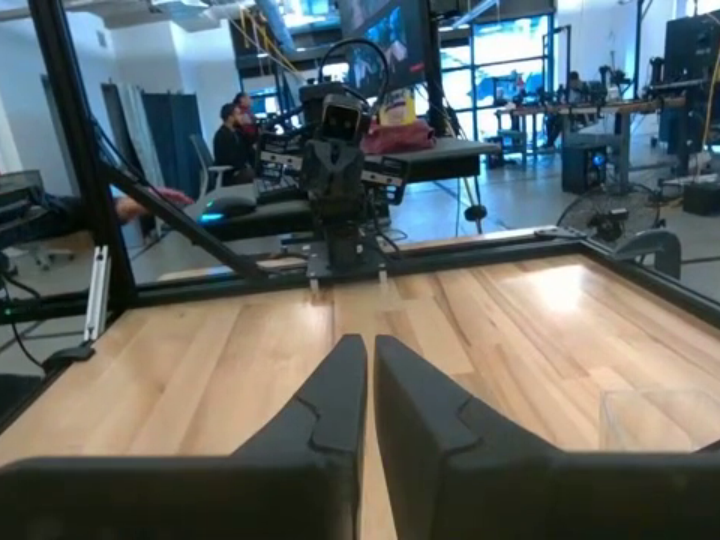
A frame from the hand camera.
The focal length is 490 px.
[request] Find the depth of the point at (237, 411). In feet, please. Just the number.
[reply] 1.5
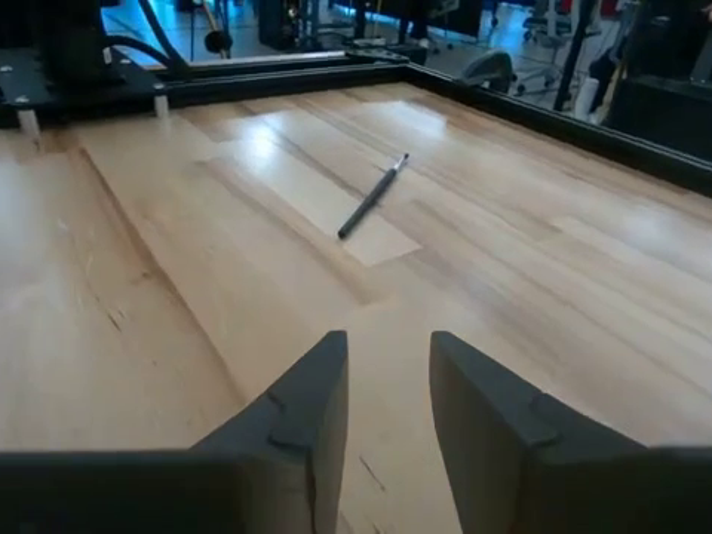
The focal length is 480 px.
[request] Find the depth of the point at (152, 77). In feet, please. Just the number.
[reply] 1.4
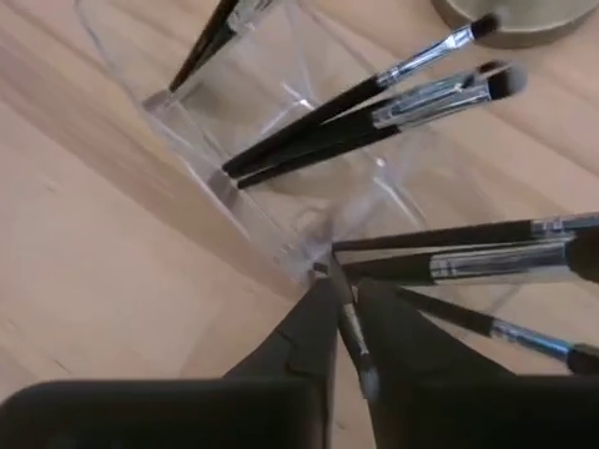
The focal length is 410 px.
[request] Find the depth of the point at (146, 173). In feet, please. Just the number.
[reply] 0.8
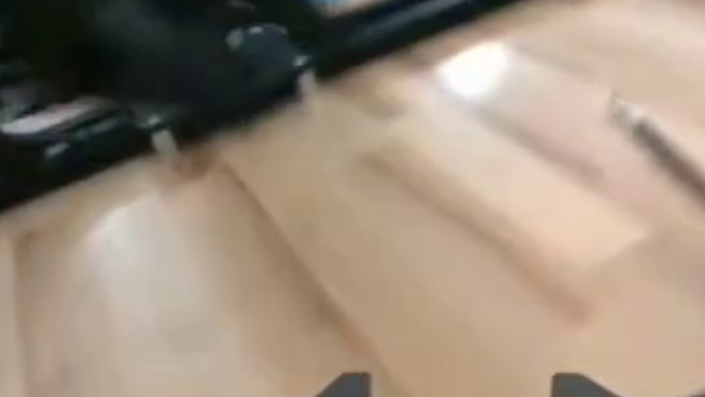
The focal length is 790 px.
[request] Find the depth of the point at (170, 335). In feet, please. Just the number.
[reply] 1.2
